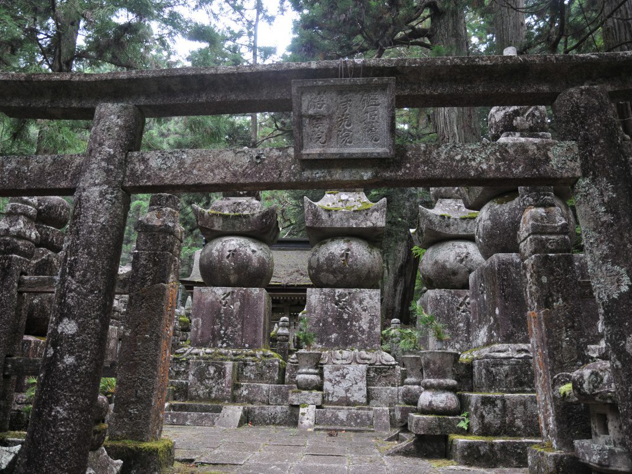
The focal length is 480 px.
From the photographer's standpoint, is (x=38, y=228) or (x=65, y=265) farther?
(x=38, y=228)

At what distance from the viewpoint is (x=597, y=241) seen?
3140mm

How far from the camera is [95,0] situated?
8.73 metres

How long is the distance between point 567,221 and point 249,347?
4754mm

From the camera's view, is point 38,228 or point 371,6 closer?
point 38,228

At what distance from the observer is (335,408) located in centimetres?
651

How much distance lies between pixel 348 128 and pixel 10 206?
3.07 metres

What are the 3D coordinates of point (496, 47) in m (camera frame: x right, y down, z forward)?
(3.39, -3.57, 9.20)

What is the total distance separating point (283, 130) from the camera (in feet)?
39.8

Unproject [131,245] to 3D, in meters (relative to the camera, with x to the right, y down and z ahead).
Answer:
(-11.94, 0.54, 31.09)

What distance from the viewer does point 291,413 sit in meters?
6.74

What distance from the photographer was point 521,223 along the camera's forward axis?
3.91 m

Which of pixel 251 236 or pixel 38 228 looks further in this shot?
pixel 251 236

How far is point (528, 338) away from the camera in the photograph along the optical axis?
4.65 metres

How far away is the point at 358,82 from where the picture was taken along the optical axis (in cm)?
350

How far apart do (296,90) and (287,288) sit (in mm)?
13755

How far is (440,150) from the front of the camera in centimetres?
340

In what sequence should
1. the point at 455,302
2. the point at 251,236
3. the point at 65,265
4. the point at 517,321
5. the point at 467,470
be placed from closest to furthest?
the point at 65,265 < the point at 467,470 < the point at 517,321 < the point at 455,302 < the point at 251,236

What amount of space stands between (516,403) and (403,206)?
1070 centimetres

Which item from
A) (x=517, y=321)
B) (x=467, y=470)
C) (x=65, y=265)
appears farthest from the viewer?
(x=517, y=321)

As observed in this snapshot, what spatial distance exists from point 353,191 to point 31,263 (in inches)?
200

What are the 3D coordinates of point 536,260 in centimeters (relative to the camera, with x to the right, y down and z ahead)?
(162, 17, 360)

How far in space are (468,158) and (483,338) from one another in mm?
2391
